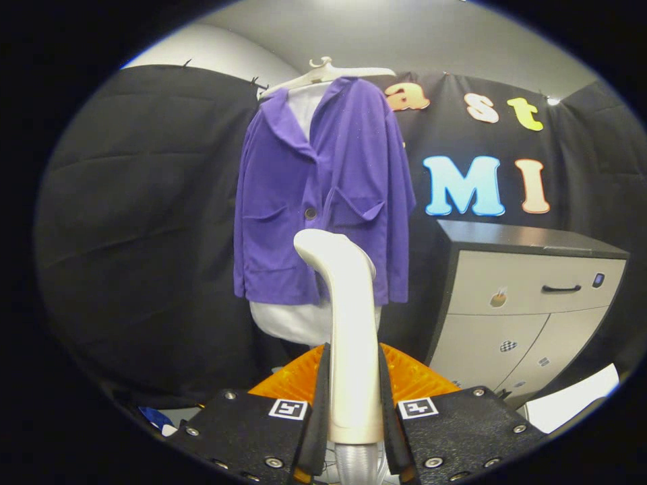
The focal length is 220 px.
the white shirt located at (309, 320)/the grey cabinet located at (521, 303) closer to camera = the grey cabinet
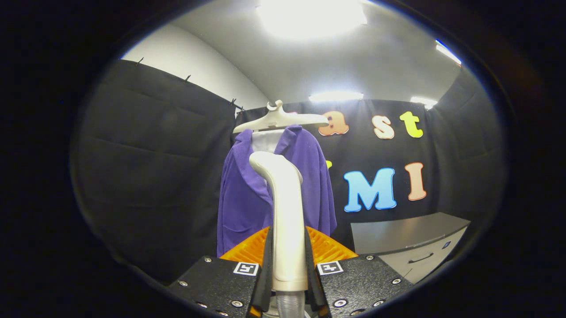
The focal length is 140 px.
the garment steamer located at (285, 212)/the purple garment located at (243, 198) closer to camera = the garment steamer
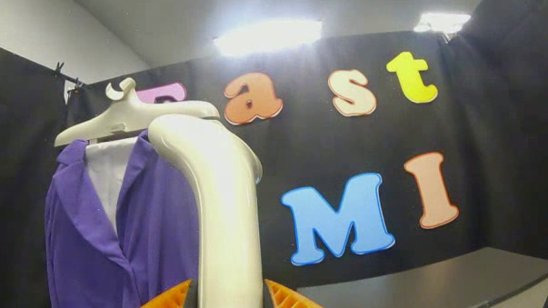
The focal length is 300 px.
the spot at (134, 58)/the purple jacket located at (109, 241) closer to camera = the purple jacket located at (109, 241)
